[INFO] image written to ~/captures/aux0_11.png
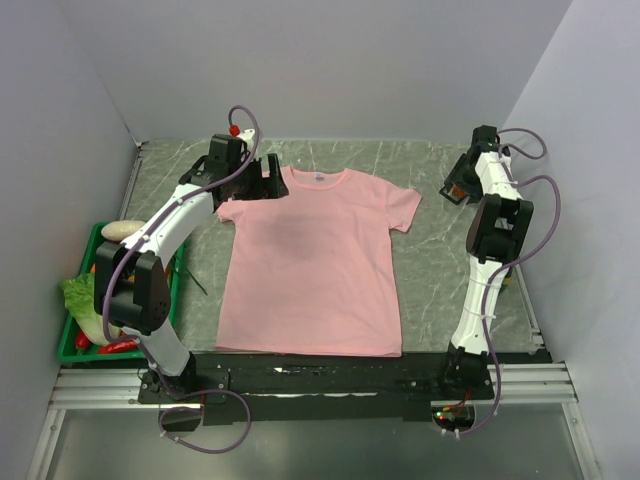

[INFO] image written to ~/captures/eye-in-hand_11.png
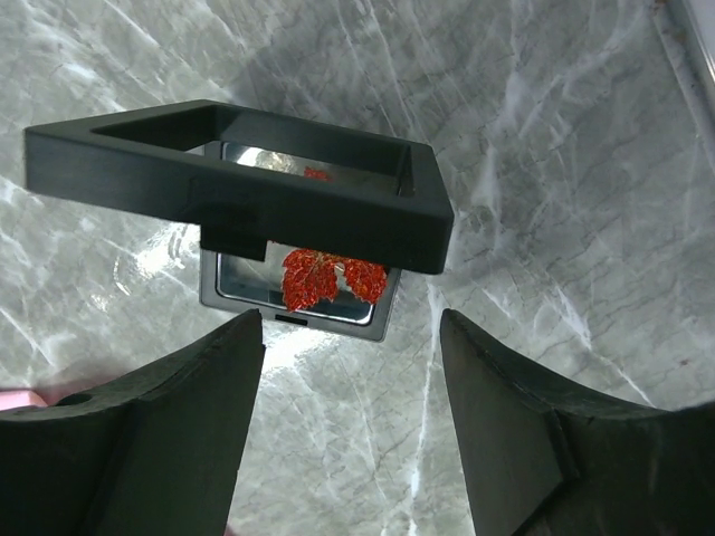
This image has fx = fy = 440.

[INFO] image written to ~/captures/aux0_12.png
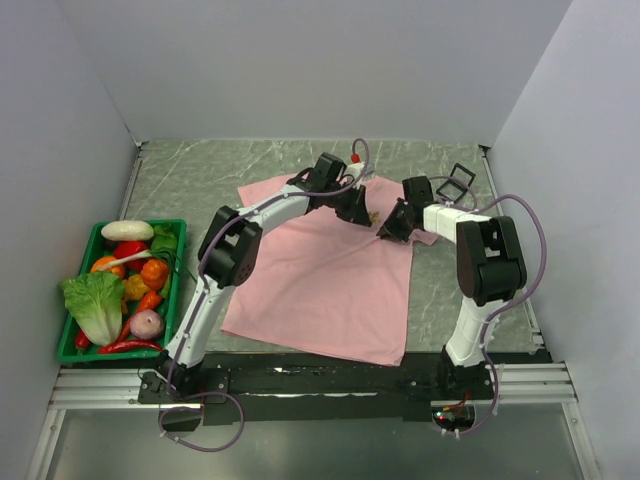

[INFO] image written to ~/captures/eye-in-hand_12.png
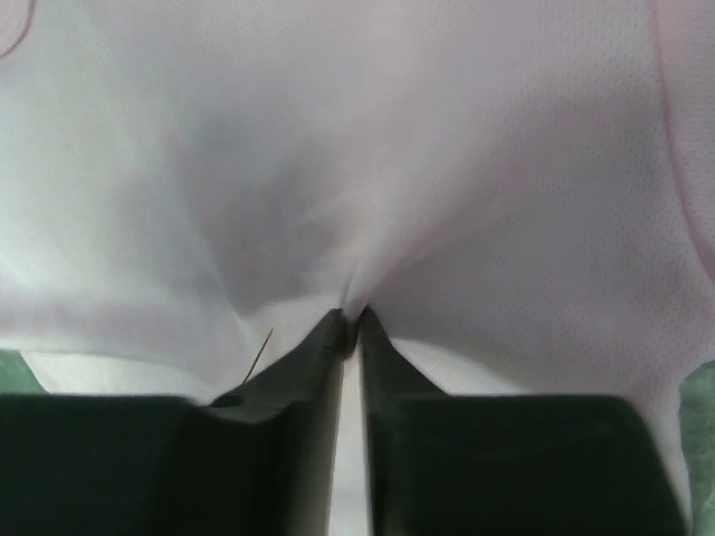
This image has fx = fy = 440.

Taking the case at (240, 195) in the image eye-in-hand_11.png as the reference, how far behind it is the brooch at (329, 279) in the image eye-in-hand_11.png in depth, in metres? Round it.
0.07 m.

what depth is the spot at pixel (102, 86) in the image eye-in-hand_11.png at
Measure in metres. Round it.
0.14 m.

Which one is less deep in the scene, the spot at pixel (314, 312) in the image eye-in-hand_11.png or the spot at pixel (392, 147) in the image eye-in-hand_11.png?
The spot at pixel (392, 147) in the image eye-in-hand_11.png.

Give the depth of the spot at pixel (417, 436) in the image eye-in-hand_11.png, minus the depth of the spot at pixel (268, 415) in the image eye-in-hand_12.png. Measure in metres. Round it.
0.13 m.

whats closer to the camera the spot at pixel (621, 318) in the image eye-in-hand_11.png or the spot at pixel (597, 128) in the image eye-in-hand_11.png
The spot at pixel (597, 128) in the image eye-in-hand_11.png.

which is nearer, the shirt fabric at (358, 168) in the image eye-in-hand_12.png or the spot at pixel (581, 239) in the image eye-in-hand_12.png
The spot at pixel (581, 239) in the image eye-in-hand_12.png.

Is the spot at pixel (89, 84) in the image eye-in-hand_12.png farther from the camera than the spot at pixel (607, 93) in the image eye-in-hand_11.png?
Yes.

